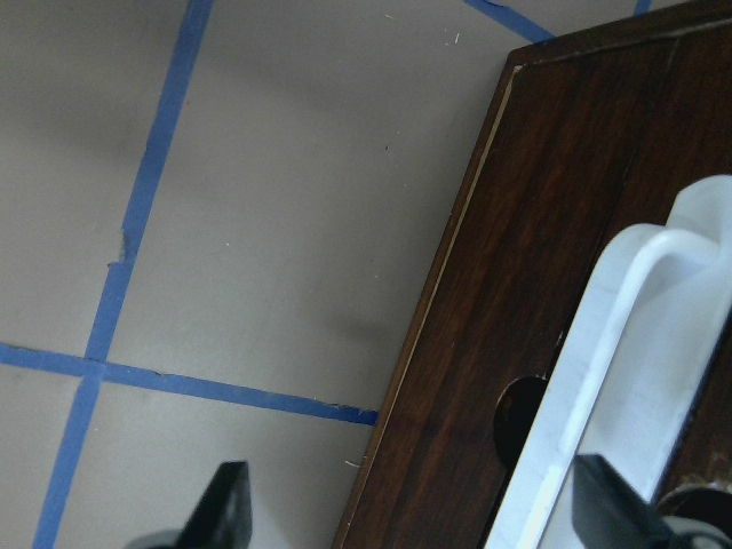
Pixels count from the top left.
The surface at [708, 177] and the surface at [208, 114]: distance?
[1] 21 cm [2] 37 cm
Answer: [1] 21 cm
The surface at [52, 275] and the surface at [357, 284]: distance?
[1] 15 cm [2] 25 cm
Answer: [1] 15 cm
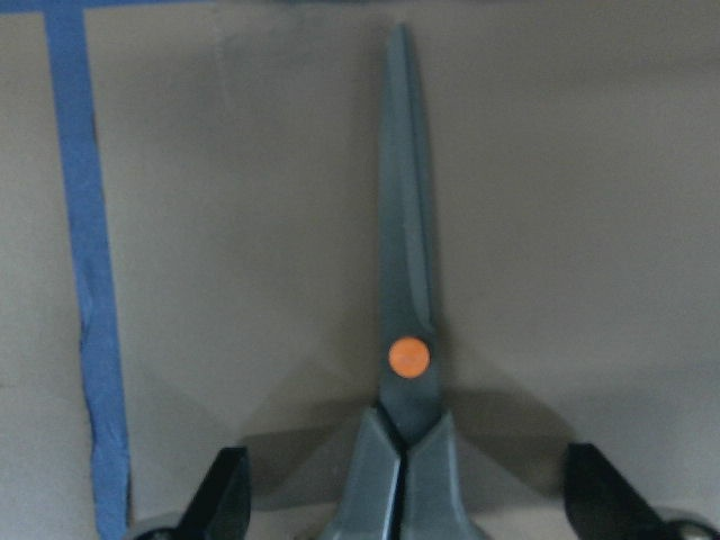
The surface at [329, 97] and the surface at [88, 28]: distance?
[1] 1 cm [2] 3 cm [3] 13 cm [4] 6 cm
Answer: [4] 6 cm
The surface at [233, 152] and the surface at [470, 303]: distance?
[1] 3 cm [2] 7 cm
Answer: [2] 7 cm
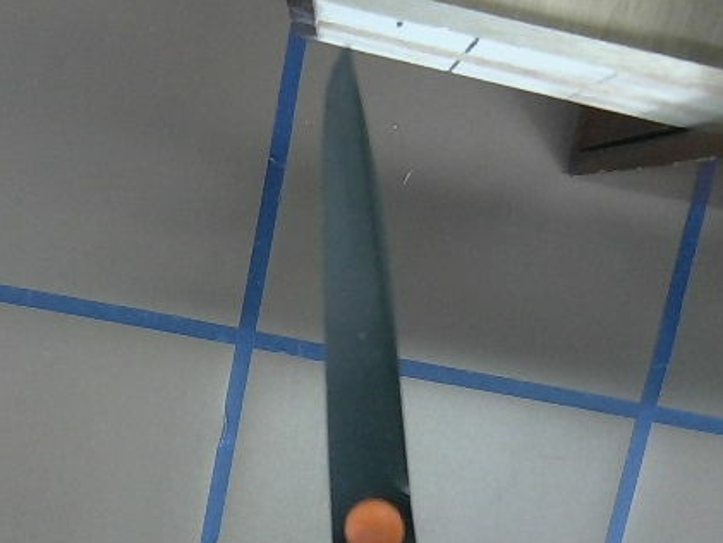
The surface at [206, 203] and the surface at [165, 136]: distance?
[1] 9 cm [2] 4 cm [3] 20 cm [4] 44 cm
Answer: [2] 4 cm
The surface at [490, 492] and the surface at [620, 7]: distance?
[1] 18 cm [2] 28 cm [3] 12 cm [4] 8 cm
Answer: [2] 28 cm
